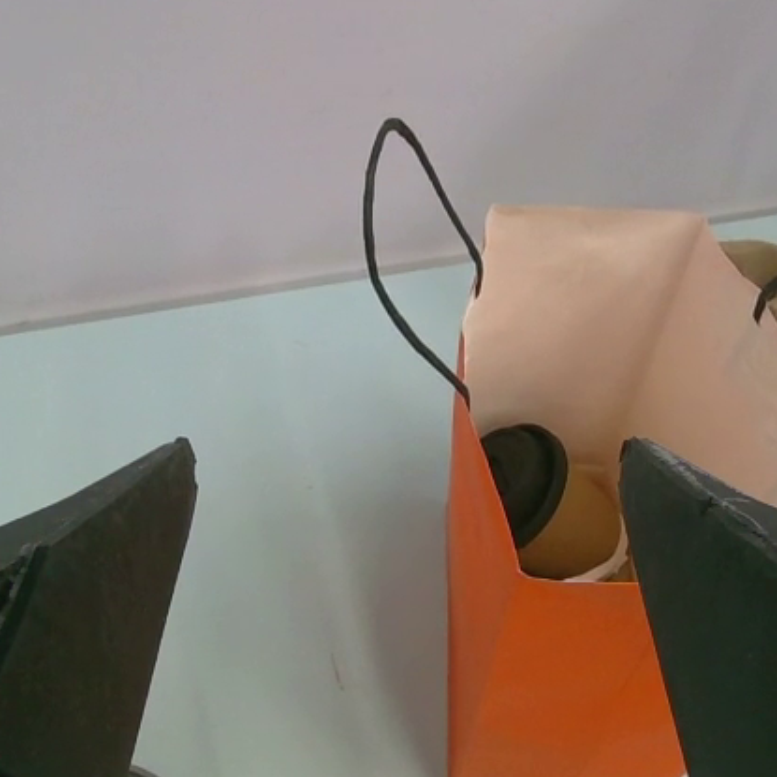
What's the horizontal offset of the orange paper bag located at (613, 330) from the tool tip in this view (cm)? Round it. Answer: 12 cm right
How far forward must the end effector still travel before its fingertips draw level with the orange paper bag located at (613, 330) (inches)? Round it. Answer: 8 in
